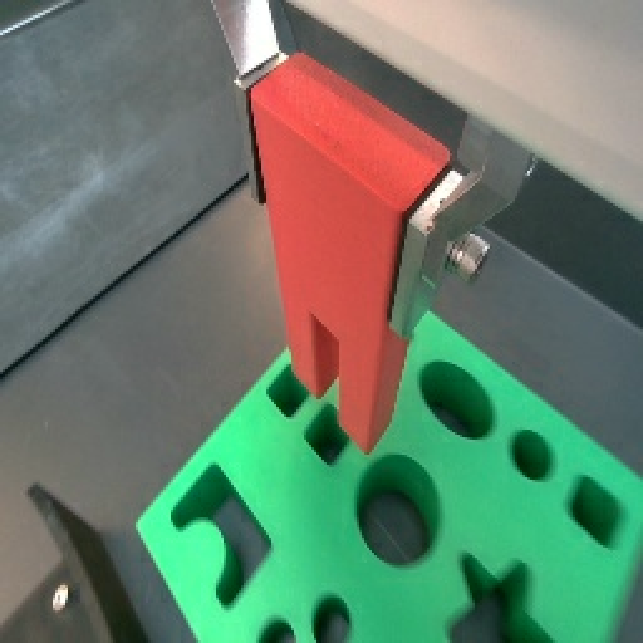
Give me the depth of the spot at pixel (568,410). 0.314m
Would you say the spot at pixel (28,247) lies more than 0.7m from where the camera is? No
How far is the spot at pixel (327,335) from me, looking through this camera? 0.200m
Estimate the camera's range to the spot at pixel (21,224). 0.381m
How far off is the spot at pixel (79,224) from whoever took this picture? 0.405m
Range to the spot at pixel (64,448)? 0.333m
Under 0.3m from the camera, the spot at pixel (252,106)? Yes
